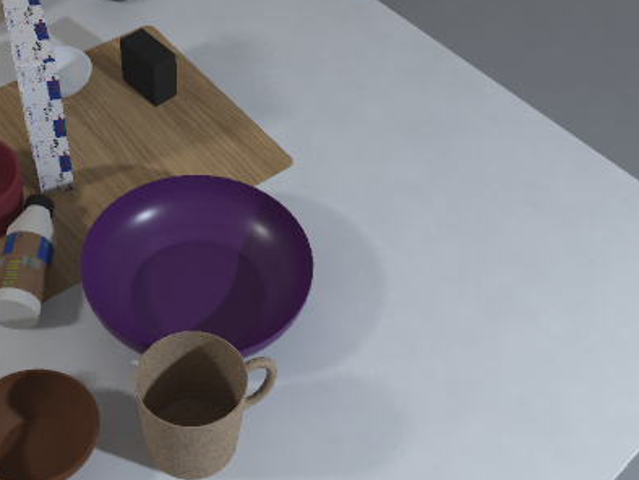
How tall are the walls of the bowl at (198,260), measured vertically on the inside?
6 centimeters

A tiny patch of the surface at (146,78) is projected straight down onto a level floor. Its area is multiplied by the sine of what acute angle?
0 degrees

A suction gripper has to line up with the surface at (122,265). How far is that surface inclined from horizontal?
31 degrees

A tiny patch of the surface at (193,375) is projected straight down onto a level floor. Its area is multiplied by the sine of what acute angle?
3 degrees

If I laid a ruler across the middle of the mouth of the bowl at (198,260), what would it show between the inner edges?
23 centimeters

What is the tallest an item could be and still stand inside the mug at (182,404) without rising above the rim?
11 centimeters

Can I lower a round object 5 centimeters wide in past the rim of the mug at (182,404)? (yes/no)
Yes

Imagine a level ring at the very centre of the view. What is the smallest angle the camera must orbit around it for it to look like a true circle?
39 degrees

